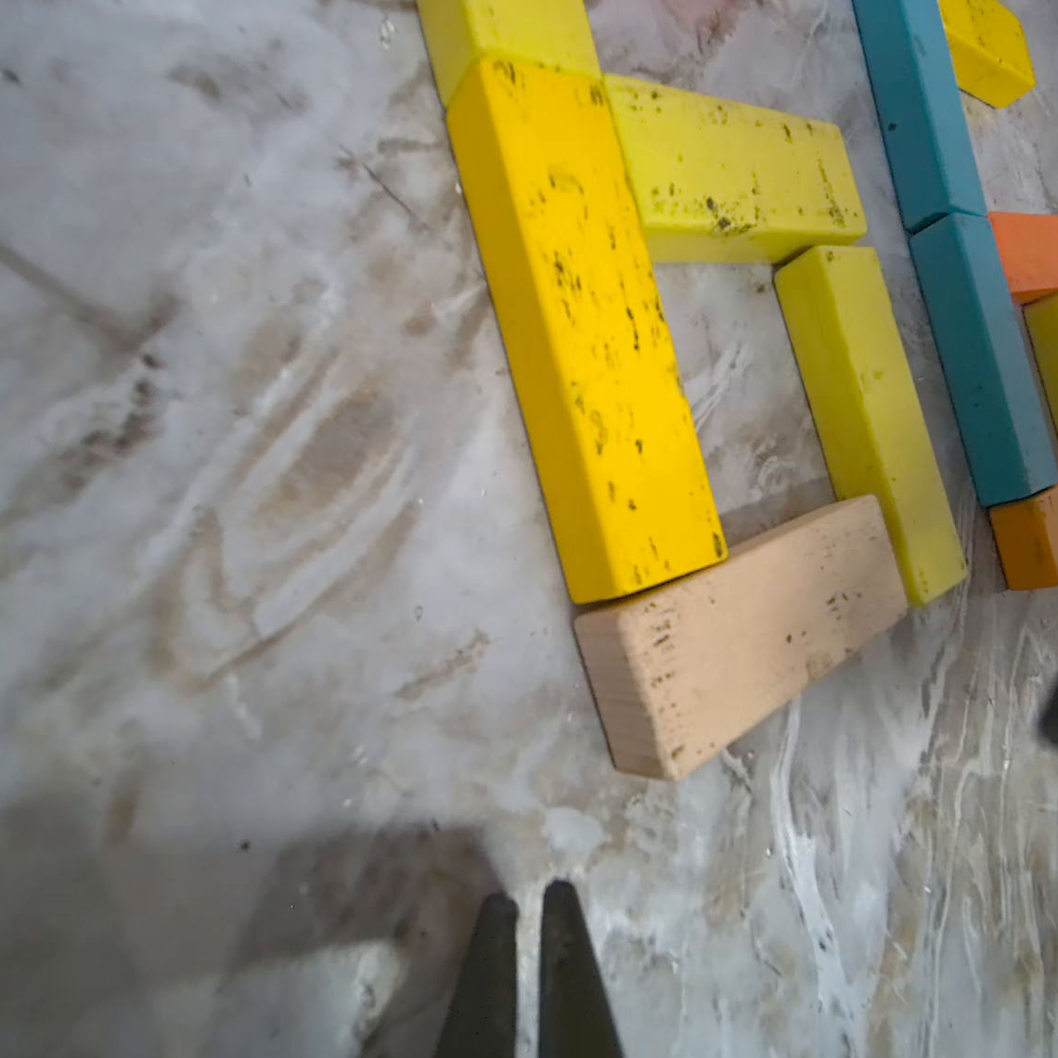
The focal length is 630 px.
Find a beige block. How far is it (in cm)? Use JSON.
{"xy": [734, 638], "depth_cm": 11.7}
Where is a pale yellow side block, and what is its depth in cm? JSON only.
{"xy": [870, 418], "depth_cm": 15.7}
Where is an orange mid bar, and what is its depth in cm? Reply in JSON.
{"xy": [1035, 252], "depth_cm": 24.0}
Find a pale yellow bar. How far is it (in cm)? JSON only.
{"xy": [734, 179], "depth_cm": 13.8}
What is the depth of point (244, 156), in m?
0.10
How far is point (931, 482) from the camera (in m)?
0.17
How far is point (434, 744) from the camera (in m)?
0.10
